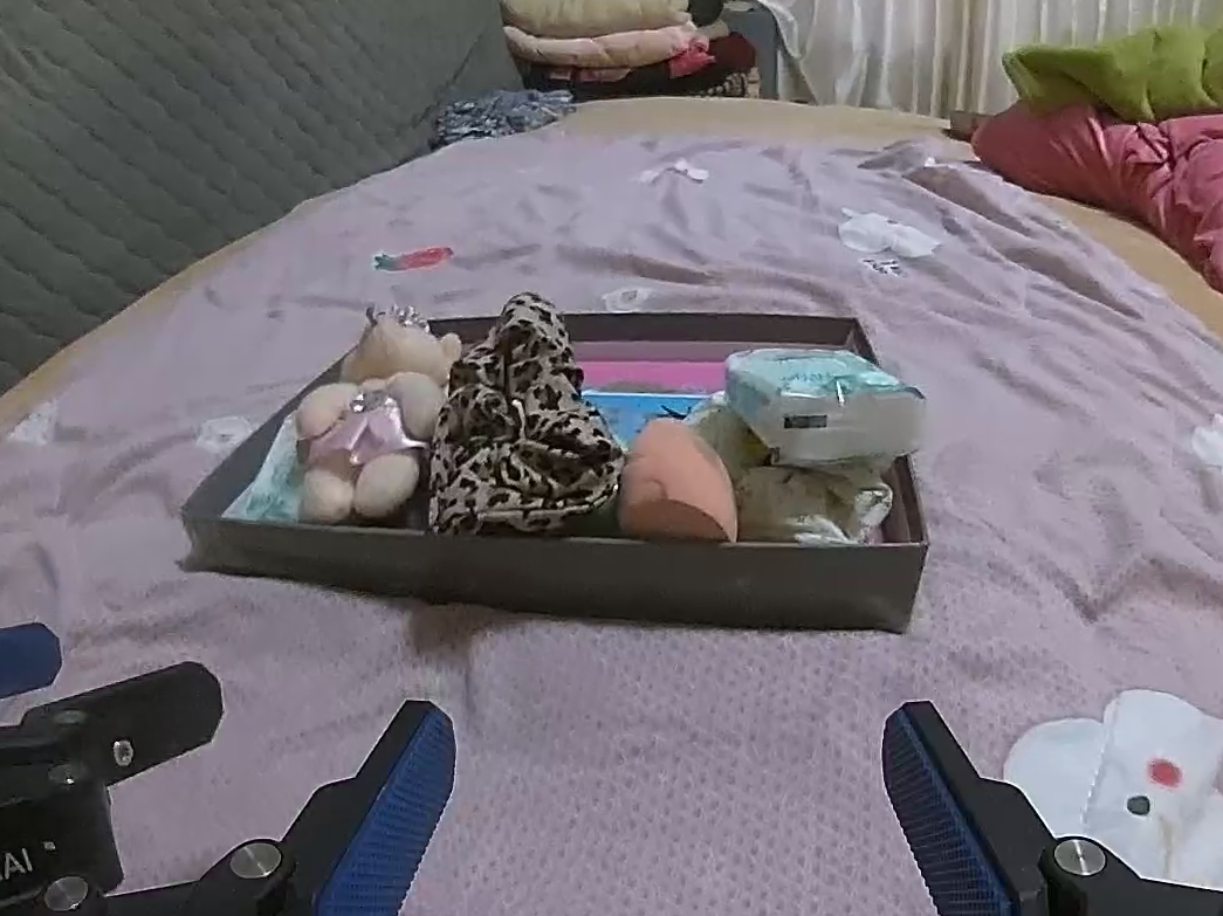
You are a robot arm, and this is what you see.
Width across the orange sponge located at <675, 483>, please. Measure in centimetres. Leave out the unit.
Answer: 3.6
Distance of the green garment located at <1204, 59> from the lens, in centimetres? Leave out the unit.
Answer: 67.5
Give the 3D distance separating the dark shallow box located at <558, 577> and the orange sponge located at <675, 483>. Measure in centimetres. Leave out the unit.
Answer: 5.4
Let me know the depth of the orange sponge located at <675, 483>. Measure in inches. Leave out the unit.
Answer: 9.2
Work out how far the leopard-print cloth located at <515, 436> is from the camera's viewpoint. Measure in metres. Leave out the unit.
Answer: 0.246
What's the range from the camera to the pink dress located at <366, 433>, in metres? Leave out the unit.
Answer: 0.260
